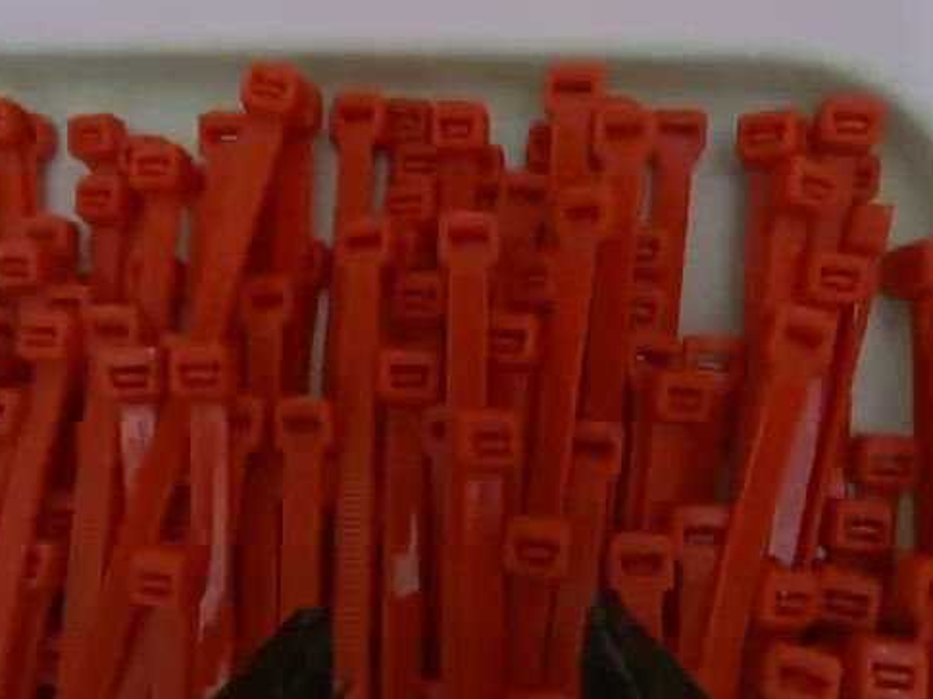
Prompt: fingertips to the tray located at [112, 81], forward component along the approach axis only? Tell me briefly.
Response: 3.1 in from the fingertips.

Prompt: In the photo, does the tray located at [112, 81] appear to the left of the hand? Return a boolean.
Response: True

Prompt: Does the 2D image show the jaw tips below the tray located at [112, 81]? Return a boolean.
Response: True.

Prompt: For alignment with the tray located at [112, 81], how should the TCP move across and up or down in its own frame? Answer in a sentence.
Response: It's 2.5 in to the left and 2.3 in up.

